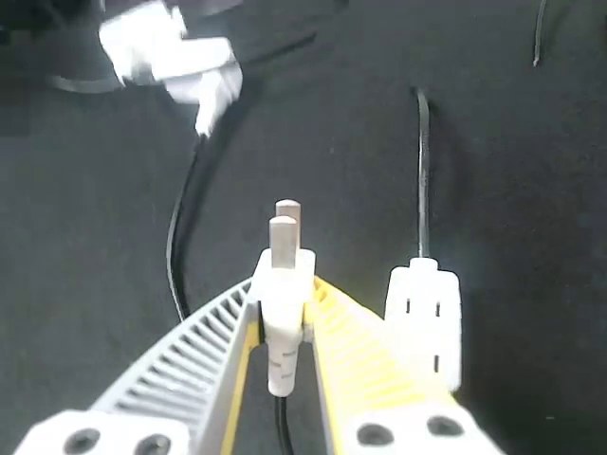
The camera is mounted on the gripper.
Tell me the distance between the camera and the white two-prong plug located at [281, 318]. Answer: The white two-prong plug located at [281, 318] lies at roughly 11.0 cm from the camera.
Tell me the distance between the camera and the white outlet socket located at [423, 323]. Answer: The white outlet socket located at [423, 323] lies at roughly 17.2 cm from the camera.
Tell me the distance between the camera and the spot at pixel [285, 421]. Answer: The spot at pixel [285, 421] lies at roughly 18.4 cm from the camera.
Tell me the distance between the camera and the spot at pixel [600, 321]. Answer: The spot at pixel [600, 321] lies at roughly 18.1 cm from the camera.
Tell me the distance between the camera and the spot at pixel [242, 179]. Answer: The spot at pixel [242, 179] lies at roughly 25.3 cm from the camera.
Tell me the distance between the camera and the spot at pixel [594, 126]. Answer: The spot at pixel [594, 126] lies at roughly 22.9 cm from the camera.
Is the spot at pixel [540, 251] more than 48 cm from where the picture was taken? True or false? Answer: false
